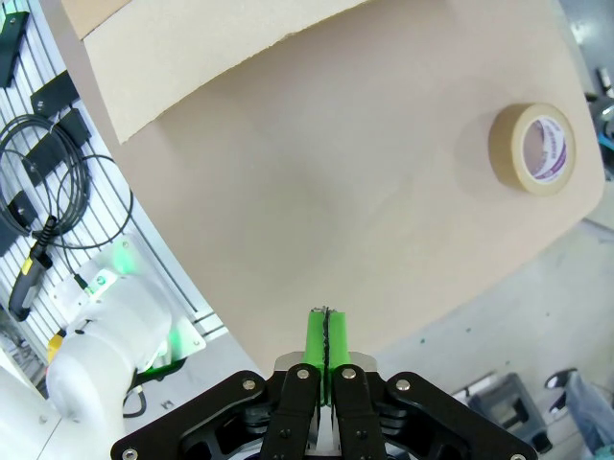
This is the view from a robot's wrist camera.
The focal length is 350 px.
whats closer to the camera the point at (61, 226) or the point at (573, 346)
Pretty sure it's the point at (61, 226).
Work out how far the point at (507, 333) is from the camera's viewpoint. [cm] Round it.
Maybe 145 cm.
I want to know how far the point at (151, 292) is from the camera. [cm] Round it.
53 cm or so.
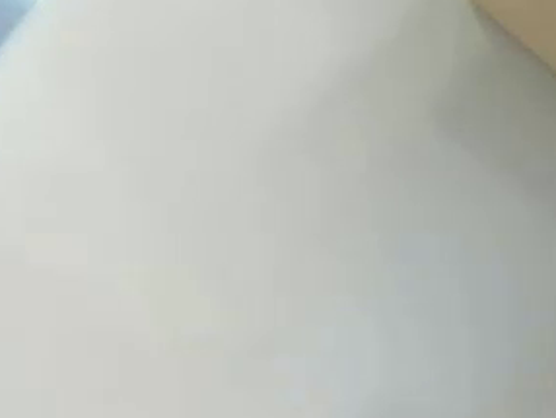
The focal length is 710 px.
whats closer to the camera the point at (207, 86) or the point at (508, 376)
Pretty sure it's the point at (508, 376).
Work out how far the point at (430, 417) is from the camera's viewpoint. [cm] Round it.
Maybe 24 cm.
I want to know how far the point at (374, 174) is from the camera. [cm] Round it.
26 cm or so.
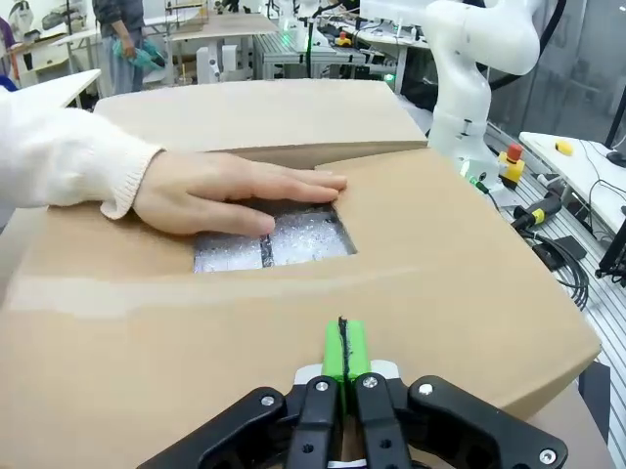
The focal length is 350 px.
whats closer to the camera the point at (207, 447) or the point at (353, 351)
Pretty sure it's the point at (207, 447).
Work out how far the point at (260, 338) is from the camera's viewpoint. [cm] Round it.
Maybe 15 cm.
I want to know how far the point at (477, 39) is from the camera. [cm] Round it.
50 cm or so.
